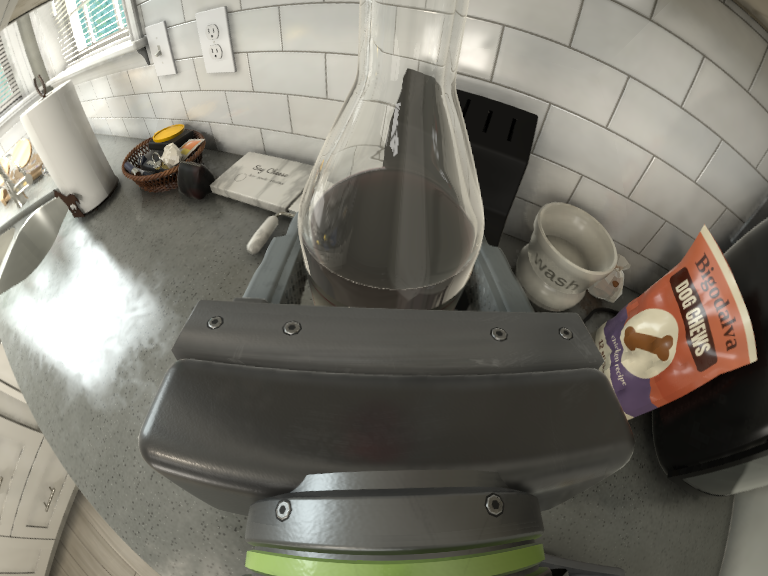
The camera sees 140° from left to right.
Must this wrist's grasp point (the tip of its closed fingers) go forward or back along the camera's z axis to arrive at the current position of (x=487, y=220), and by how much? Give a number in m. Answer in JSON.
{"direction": "forward", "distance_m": 0.138}

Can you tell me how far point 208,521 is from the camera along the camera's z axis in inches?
9.03

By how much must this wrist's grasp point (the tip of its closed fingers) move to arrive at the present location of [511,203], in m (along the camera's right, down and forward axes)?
(0.125, -0.053, 0.126)

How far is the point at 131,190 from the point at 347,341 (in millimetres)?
745

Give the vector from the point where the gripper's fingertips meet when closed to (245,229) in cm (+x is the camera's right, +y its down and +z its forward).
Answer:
(-21.8, -6.1, 29.2)

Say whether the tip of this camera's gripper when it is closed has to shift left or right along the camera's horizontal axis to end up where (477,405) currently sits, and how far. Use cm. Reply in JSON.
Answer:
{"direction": "right", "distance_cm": 1.7}

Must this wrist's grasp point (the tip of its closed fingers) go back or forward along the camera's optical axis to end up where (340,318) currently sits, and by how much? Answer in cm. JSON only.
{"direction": "back", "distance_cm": 8.5}

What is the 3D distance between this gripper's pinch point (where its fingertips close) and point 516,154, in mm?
182

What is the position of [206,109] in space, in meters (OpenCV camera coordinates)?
(-0.363, -0.365, 0.499)

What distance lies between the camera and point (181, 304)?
37.3 centimetres

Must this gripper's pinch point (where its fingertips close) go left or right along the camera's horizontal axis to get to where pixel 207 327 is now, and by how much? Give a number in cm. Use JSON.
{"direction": "left", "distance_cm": 4.5}

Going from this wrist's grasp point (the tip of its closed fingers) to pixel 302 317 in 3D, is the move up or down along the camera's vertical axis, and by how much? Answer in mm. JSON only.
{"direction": "down", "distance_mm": 38}

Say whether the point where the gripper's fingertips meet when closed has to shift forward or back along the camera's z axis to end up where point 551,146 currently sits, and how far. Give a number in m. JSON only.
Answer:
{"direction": "forward", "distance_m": 0.171}

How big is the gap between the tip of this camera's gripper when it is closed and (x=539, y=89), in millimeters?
295

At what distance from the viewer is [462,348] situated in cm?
7.0

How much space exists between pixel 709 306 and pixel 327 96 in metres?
0.560

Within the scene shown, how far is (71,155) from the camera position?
0.362 metres

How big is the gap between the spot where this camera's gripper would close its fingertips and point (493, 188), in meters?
0.176

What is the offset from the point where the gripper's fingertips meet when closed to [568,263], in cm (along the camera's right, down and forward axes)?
(20.6, 0.3, 15.1)

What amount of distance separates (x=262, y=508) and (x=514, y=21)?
410 mm
